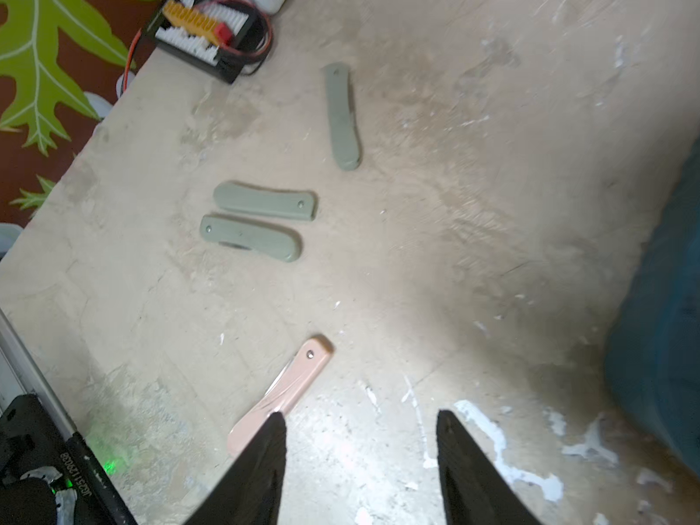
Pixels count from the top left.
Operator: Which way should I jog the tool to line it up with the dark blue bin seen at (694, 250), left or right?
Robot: Right
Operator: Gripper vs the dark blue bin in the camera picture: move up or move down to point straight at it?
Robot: Up
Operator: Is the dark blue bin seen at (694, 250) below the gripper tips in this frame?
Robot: No
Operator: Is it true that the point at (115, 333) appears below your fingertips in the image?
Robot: No
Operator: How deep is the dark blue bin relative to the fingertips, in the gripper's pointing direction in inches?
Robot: Roughly 2.3 inches
